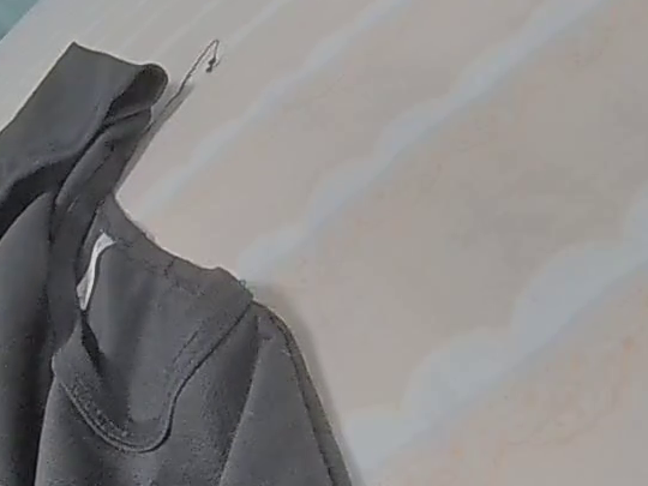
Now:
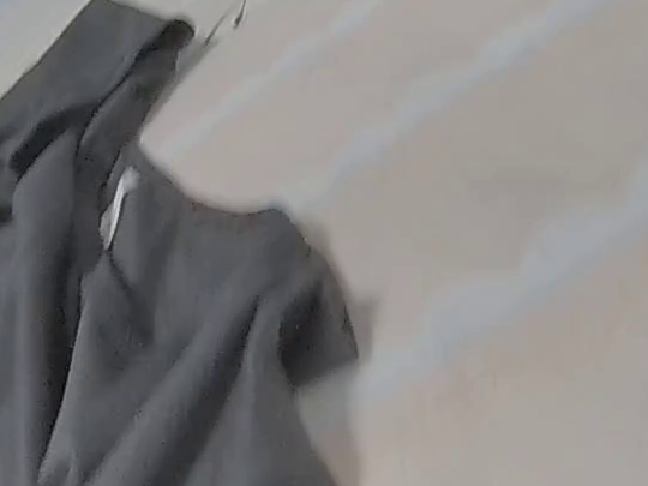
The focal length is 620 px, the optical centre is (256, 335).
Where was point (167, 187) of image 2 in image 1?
[141, 249]
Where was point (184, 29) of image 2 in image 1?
[157, 77]
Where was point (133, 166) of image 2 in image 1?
[107, 227]
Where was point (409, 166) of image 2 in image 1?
[388, 213]
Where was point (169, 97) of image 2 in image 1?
[144, 151]
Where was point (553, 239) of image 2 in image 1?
[548, 288]
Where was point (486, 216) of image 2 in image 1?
[473, 266]
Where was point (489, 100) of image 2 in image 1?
[469, 135]
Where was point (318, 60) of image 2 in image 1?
[291, 103]
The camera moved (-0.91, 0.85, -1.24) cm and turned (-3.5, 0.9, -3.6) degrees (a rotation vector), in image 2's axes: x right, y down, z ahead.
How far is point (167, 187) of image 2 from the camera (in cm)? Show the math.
In image 1: (141, 249)
Lens distortion: small
With the camera's turn undone = (141, 249) rotated by (3.5, -0.9, 3.6) degrees = (137, 202)
Shift in x = 137 − 167 = -30 px
Pixels from centre = 137 − 256 = -119 px
Depth = (focal length × move right − pixels from centre × move ahead) ÷ shift = (620 × (-0.91) − (-119) × (-1.24)) ÷ (-30) = (-564.2 − 147.56) ÷ (-30) = -711.76 ÷ (-30) = 23.7 cm
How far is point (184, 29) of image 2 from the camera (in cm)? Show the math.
In image 1: (157, 77)
Lens distortion: too large to triangulate
Depth ≈ 28.0 cm
